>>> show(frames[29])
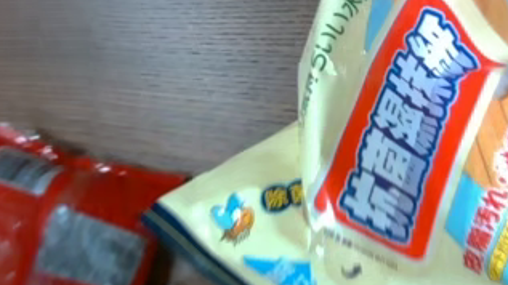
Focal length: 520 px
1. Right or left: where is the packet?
left
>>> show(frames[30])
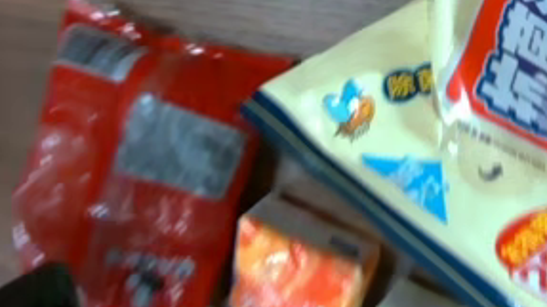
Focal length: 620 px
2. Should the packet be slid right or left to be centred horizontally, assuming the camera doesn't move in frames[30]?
right
